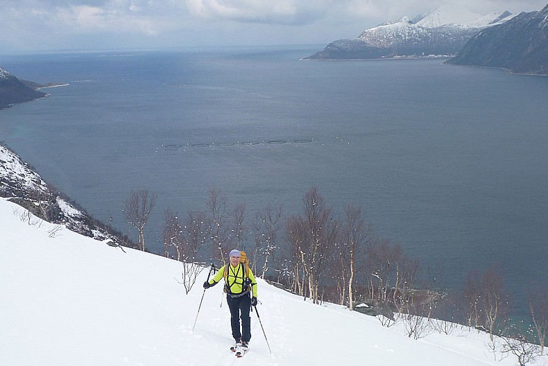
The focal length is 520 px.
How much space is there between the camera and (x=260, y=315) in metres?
12.7

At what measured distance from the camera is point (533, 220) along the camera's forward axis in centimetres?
4625

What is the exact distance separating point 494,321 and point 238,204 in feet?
82.4

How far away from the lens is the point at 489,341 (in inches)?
1068

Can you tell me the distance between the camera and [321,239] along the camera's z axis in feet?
104

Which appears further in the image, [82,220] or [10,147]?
[10,147]

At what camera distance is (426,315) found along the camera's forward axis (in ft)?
105

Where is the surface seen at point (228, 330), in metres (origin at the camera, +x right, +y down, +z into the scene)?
(-0.92, 2.99, 10.42)

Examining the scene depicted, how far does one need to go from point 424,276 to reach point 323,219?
9865 mm

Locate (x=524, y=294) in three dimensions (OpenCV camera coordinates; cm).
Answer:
(1630, 727, 3470)

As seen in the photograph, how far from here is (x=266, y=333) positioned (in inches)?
436

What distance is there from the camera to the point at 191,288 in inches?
554

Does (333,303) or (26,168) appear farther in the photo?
(26,168)

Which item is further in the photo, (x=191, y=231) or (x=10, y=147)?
(x=10, y=147)

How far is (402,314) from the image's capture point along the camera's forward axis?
27.8 meters

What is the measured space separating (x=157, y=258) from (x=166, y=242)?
18.9m

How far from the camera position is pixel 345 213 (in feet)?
150

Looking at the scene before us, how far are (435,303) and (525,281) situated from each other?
737 cm

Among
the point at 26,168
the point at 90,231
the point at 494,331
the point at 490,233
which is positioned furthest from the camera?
the point at 26,168

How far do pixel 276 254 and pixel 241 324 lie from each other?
29.7m

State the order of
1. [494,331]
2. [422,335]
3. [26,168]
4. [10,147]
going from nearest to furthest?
[422,335] < [494,331] < [26,168] < [10,147]

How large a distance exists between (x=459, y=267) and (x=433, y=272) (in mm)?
2183

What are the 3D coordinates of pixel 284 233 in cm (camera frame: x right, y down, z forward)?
(80, 415, 4223)
